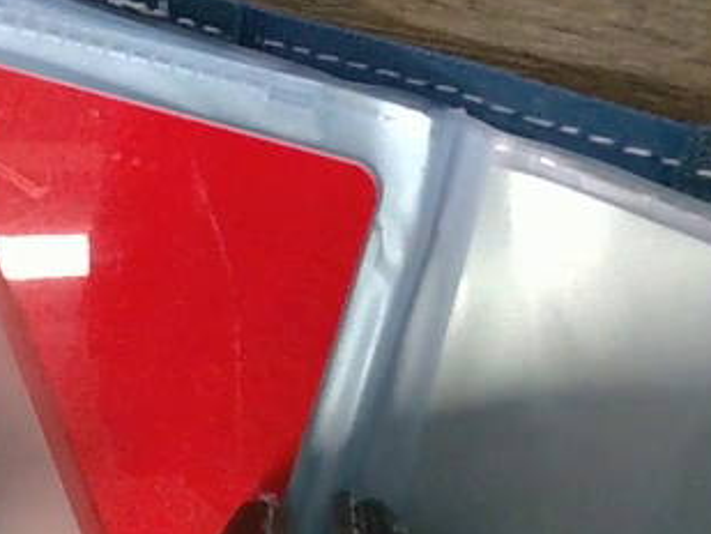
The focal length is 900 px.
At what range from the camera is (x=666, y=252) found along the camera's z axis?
0.250 ft

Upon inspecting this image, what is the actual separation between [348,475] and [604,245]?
34 mm

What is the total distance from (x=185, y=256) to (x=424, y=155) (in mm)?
24

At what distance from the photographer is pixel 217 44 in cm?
8.6

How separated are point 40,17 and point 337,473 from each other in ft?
0.168

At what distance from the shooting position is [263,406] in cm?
8.8

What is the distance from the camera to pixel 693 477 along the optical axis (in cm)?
7.9

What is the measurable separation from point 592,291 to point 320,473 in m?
0.032

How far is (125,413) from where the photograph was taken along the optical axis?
0.089 m

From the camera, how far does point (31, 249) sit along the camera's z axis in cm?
8.4

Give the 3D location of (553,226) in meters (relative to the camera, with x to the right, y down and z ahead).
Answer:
(0.017, -0.004, 0.080)

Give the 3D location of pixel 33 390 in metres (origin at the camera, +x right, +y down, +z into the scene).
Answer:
(-0.032, 0.012, 0.089)

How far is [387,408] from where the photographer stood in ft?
0.290

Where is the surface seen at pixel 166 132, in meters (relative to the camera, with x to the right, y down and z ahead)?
(-0.017, -0.012, 0.080)

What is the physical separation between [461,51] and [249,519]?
0.049m

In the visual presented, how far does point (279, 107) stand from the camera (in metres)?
0.079

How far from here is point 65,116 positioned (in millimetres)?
80

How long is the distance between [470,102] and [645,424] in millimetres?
32
